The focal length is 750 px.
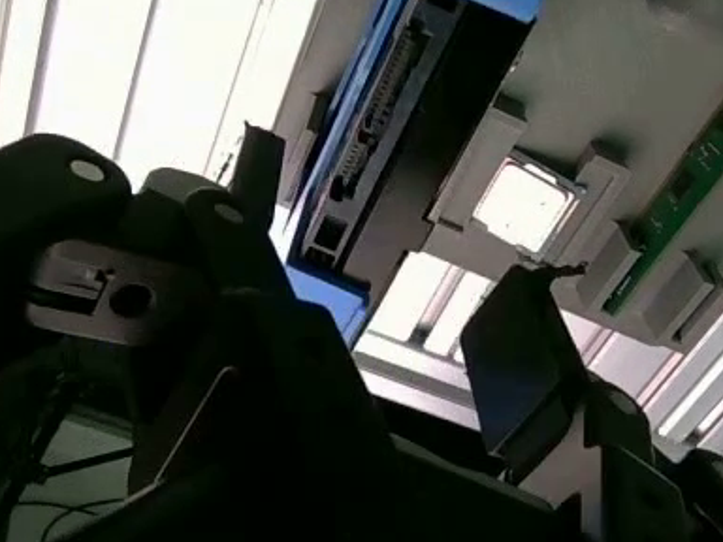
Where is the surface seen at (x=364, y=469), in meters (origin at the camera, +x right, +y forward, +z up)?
(0.000, 0.074, -0.020)

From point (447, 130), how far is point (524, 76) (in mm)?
156

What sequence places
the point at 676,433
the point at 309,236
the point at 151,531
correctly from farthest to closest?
the point at 676,433 → the point at 309,236 → the point at 151,531

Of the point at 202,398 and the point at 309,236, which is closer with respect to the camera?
the point at 202,398

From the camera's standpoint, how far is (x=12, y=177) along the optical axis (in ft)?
0.306

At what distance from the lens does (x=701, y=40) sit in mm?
151

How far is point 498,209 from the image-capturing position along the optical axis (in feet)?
1.034

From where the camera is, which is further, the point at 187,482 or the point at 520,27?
the point at 520,27

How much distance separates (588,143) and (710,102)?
0.156 ft

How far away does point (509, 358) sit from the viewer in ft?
0.472

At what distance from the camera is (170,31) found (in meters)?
0.296

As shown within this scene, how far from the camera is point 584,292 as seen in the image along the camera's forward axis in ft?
1.068

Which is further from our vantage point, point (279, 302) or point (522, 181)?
point (522, 181)

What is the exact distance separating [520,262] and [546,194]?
0.120ft

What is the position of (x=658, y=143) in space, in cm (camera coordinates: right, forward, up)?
(11.9, 30.3, 5.1)

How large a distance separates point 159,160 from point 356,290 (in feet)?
0.615

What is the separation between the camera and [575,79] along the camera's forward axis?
292 mm

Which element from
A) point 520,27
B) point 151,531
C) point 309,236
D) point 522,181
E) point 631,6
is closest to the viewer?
point 151,531

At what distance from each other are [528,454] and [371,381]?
0.259m

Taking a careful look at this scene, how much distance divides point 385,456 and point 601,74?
24.9 centimetres

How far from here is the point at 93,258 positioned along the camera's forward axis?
0.097m

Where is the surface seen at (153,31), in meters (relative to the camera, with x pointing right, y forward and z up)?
(-0.083, 0.296, 0.096)

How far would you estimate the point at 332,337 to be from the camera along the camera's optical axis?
0.092 meters
